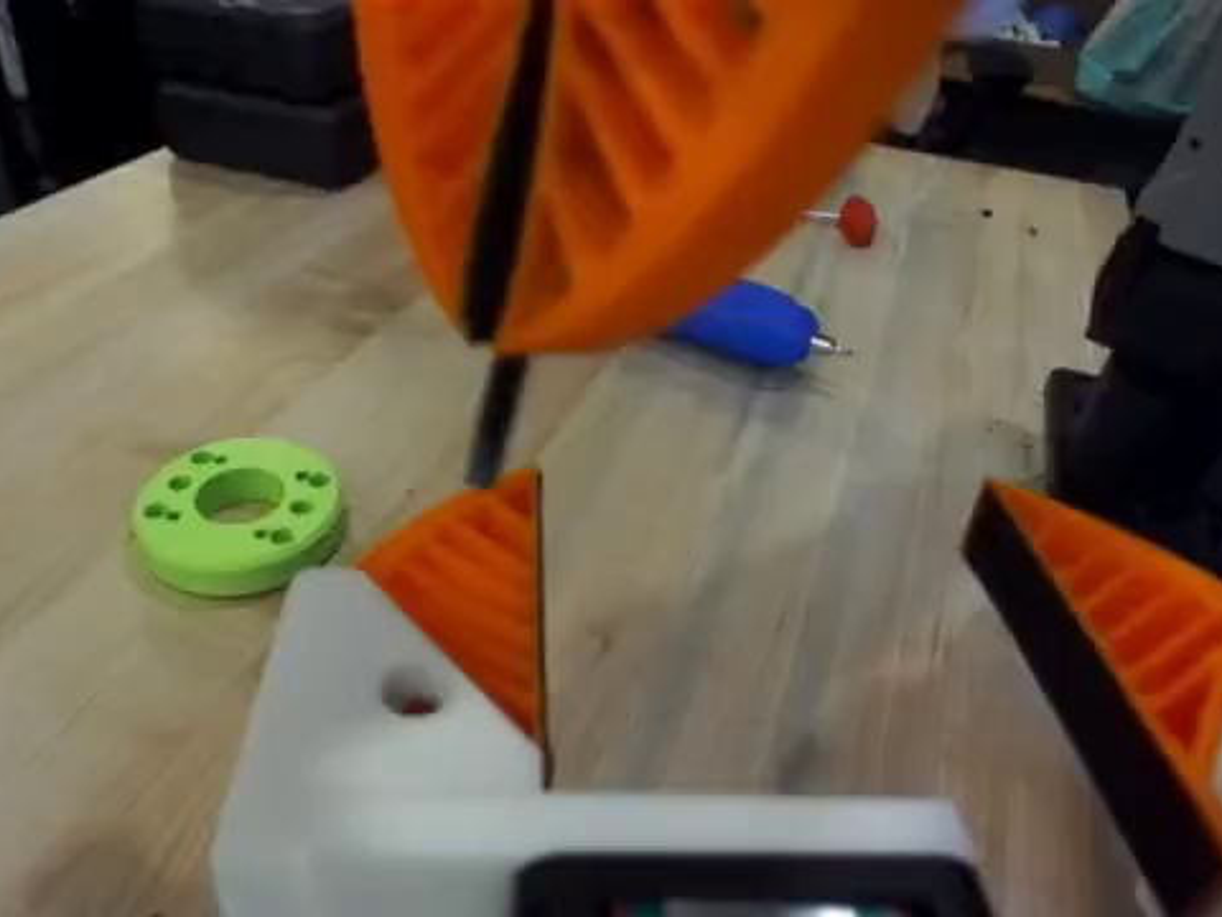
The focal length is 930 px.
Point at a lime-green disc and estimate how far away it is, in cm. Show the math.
Location: (220, 551)
Edges: (138, 542), (340, 491)
Apparent span = √((340 − 138)² + (542 − 491)²) = 208 px
Real span ≈ 8.5 cm
Distance = focal length × real span / apparent span = 930 × 8.5 / 208 = 38.0 cm
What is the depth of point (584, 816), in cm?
10.2
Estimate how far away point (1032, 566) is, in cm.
17.0
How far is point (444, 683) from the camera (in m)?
0.135
